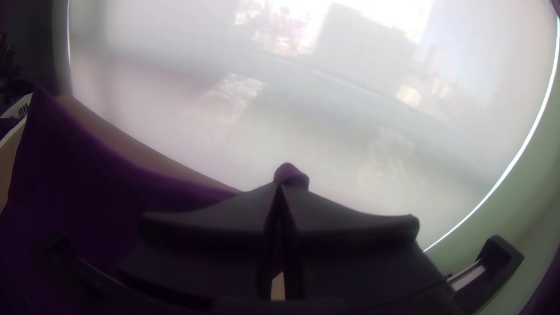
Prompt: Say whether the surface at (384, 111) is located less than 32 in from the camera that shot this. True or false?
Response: true

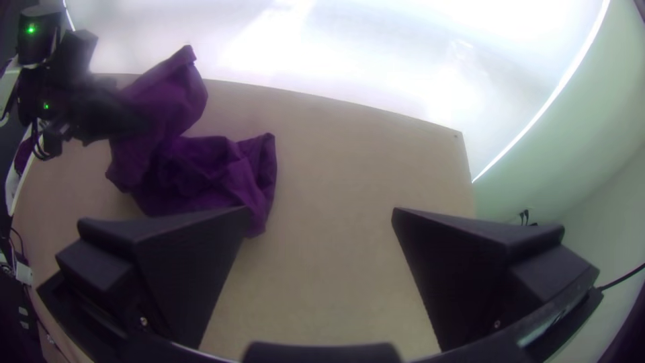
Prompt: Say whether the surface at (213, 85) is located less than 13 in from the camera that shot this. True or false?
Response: false

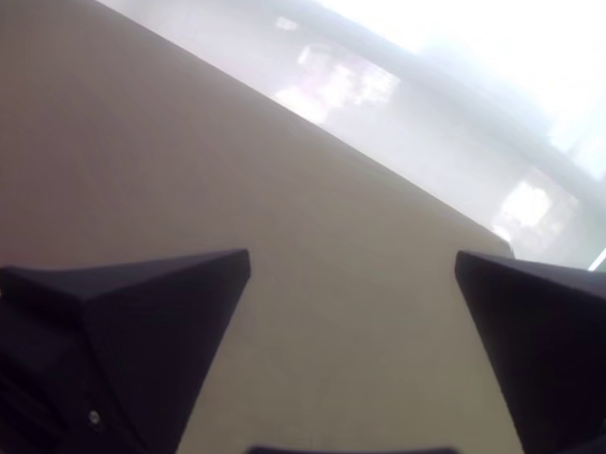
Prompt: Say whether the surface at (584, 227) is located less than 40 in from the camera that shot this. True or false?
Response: true

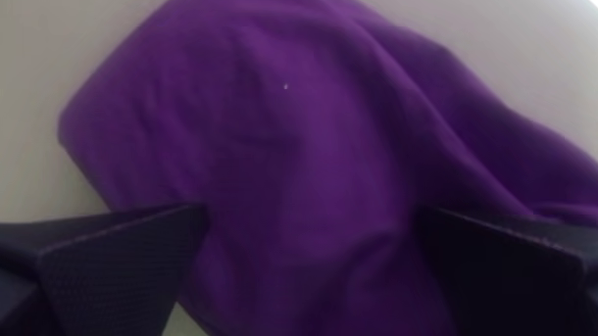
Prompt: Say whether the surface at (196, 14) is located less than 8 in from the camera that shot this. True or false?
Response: true

